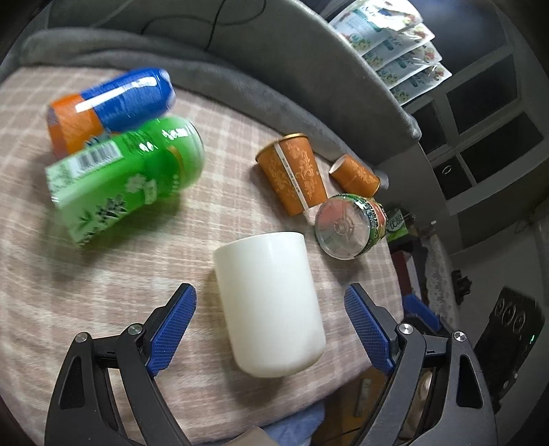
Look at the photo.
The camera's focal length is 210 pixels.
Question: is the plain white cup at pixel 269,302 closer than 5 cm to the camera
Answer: no

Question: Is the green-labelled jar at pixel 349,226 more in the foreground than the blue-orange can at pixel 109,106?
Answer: no

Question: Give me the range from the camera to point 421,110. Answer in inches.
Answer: 40.3 in

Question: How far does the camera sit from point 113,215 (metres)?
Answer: 0.105 m

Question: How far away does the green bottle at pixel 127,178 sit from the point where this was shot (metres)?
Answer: 0.104 m

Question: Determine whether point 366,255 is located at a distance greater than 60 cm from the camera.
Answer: no

